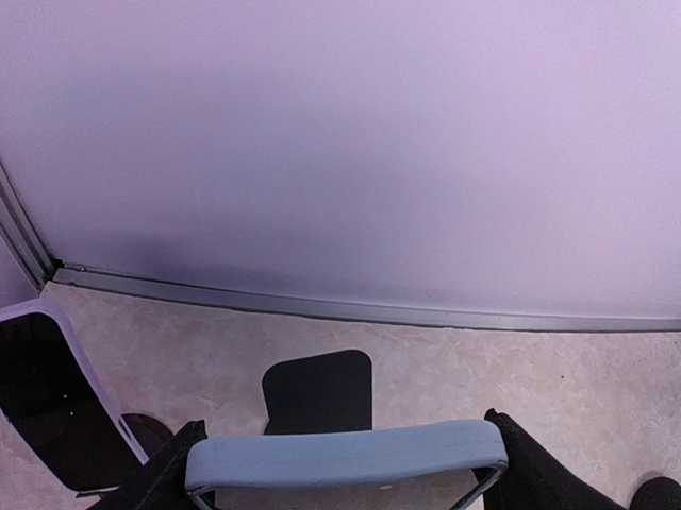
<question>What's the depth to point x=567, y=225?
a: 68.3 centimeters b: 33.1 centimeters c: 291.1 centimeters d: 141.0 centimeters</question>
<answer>b</answer>
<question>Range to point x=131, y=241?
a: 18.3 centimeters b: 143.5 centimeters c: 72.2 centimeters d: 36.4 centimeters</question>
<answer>d</answer>
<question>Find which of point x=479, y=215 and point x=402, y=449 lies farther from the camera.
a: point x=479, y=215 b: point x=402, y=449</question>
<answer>a</answer>
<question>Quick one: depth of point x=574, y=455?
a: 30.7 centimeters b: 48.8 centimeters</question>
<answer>a</answer>
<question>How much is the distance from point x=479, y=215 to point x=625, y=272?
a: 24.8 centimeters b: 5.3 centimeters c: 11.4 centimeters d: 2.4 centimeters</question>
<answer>a</answer>
